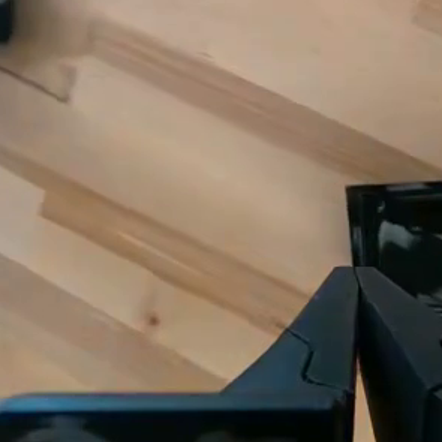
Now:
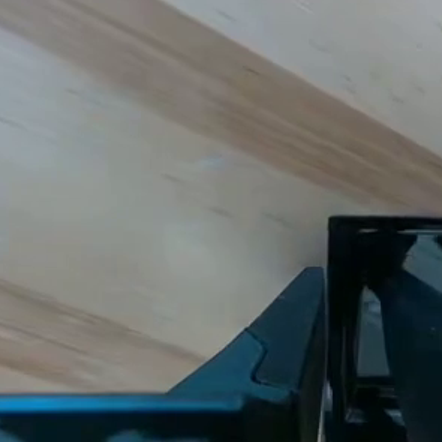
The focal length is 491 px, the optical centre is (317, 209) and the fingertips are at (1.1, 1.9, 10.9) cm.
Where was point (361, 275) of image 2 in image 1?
[372, 223]
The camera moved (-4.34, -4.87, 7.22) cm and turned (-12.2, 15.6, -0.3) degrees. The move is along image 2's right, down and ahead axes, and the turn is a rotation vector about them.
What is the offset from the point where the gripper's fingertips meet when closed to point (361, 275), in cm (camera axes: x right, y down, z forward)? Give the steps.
In image 1: (372, 223)
Lens distortion: small
With the camera's turn undone = (372, 223) rotated by (12.2, -15.6, 0.3) degrees = (237, 116)
Parallax in y = 116 - 275 = -159 px
Pixels from centre = 116 - 209 = -93 px
Depth = (focal length * move down - pixels from centre * move ahead) / parallax = (491 * (-4.87) - (-93) * 7.22) / (-159) = (-2391.17 - (-671.46)) / (-159) = -1719.71 / (-159) = 10.8 cm
Right of the camera = (x - centre x) * depth / focal length = (361 - 317) * 10.8 / 491 = 1.0 cm
Down from the camera = (y - centre y) * depth / focal length = (275 - 209) * 10.8 / 491 = 1.5 cm
From the fingertips = (right, down, depth) - fingertips = (1.0, 1.5, 10.8) - (1.1, 1.9, 10.9) = (-0.1, -0.4, -0.1) cm
If I closed now, would that point be between the fingertips? yes
